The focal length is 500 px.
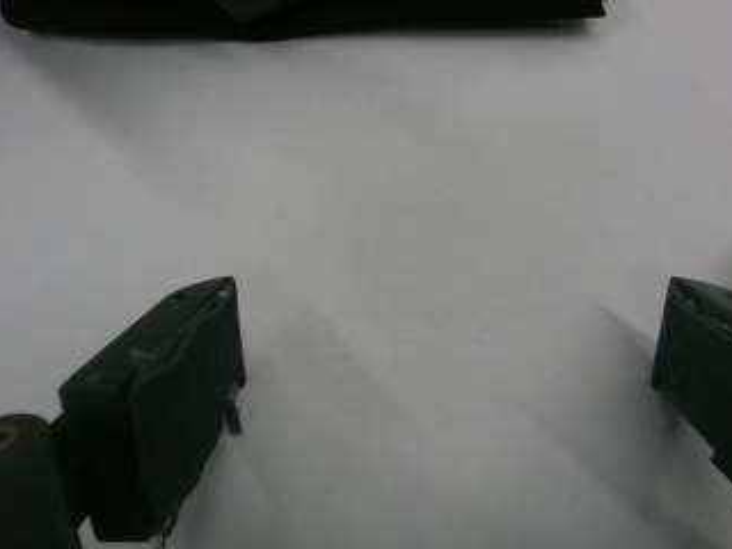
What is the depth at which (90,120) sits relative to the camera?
5.68 inches

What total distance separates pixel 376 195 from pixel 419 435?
0.059 m

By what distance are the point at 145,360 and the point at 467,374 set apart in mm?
63

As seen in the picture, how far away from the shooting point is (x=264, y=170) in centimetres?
13.1

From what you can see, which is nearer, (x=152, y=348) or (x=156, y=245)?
(x=152, y=348)

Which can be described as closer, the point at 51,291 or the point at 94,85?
the point at 51,291

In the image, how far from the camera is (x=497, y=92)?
13.9 cm

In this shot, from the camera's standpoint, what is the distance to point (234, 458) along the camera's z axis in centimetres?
9.8

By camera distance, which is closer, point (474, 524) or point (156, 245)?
point (474, 524)

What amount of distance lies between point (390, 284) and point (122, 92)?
10.0 centimetres

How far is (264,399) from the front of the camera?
10.3cm

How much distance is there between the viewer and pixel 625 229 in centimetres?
11.5

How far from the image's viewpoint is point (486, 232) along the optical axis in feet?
0.385

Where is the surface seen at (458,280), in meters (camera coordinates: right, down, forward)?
(0.021, 0.001, 0.112)

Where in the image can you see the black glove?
(300, 12)

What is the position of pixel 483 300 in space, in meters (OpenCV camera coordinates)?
(0.026, 0.006, 0.109)

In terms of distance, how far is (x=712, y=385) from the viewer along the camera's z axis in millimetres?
70

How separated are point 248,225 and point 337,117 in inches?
1.58
